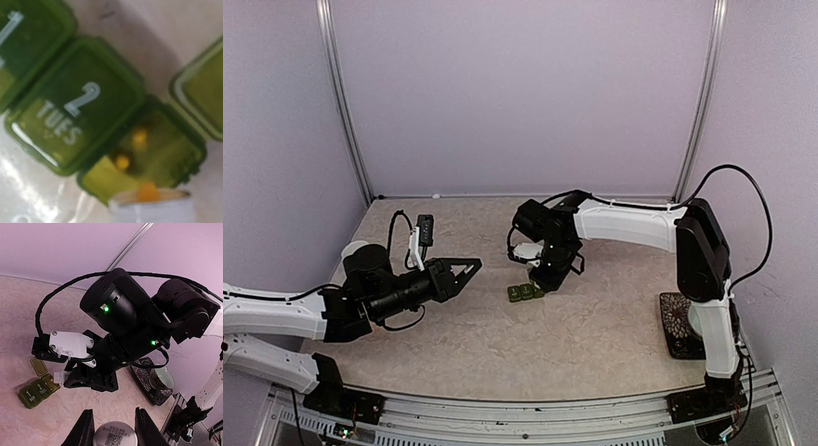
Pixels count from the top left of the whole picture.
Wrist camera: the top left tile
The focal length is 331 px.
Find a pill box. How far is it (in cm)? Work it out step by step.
Location: (71, 109)
Endpoints: (34, 157), (122, 59)
Size in pixels = √((122 - 34)² + (157 - 59)²) = 132 px
Actual size ≈ 4.1 cm
Distance = focal length × actual size / size in pixels = 331 × 4.1 / 132 = 10.3 cm
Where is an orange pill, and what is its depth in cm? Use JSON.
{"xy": [148, 193], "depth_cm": 8.7}
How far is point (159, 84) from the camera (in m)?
0.12
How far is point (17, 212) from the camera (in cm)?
13.2
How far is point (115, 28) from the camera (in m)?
0.12
